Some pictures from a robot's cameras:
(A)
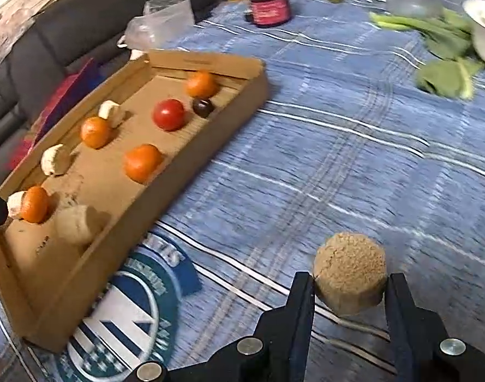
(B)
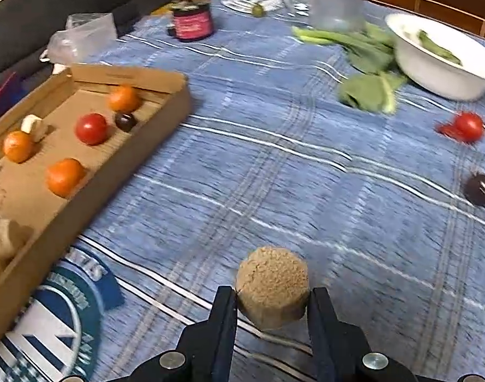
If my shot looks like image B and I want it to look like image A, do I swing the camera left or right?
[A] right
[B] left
[B]
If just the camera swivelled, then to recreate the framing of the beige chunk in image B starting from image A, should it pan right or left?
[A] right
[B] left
[A]
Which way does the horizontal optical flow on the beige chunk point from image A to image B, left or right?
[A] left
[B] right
[A]
